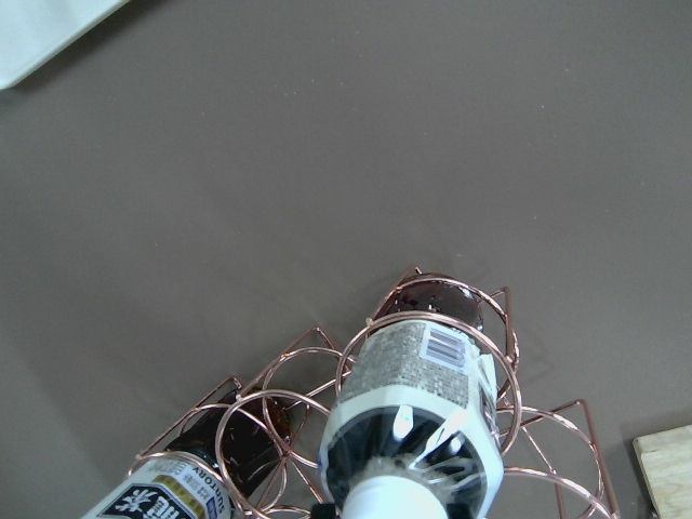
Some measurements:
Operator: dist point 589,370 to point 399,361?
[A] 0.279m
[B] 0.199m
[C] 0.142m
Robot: [B] 0.199m
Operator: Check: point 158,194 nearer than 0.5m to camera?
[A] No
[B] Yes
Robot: [B] Yes
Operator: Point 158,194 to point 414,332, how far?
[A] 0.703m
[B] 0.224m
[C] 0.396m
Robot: [B] 0.224m
